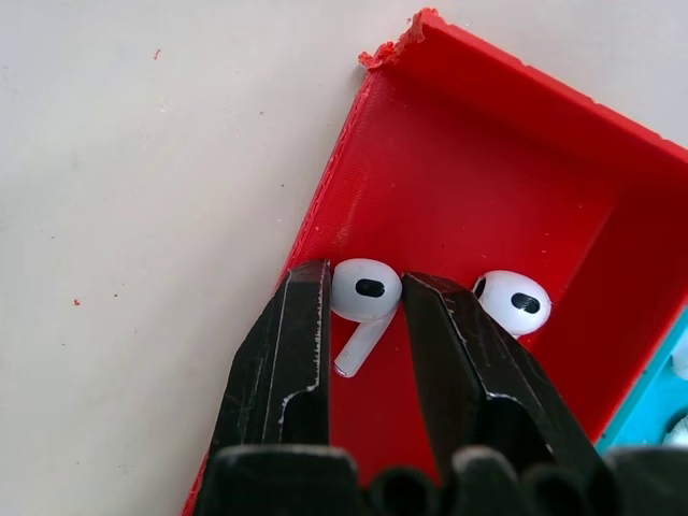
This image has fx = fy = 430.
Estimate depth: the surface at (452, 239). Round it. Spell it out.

Ten centimetres.

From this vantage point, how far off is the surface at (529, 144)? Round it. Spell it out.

Ten centimetres.

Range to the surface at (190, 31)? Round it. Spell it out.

Nine centimetres.

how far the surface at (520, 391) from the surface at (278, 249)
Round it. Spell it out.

Six centimetres.

